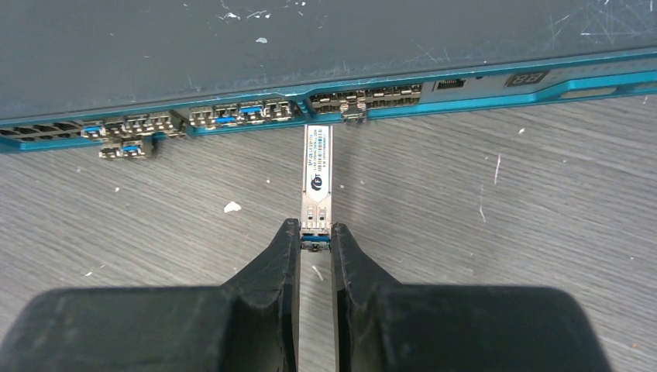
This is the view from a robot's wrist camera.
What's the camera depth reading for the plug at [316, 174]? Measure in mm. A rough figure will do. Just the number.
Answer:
142
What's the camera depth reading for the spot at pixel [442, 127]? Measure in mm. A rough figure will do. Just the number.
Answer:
190
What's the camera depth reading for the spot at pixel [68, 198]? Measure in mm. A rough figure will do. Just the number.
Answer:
224
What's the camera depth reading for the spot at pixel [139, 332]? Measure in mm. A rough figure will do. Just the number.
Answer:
32
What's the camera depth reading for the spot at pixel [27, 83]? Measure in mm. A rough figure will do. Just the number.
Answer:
191
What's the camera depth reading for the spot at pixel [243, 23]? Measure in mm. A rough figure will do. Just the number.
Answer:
174
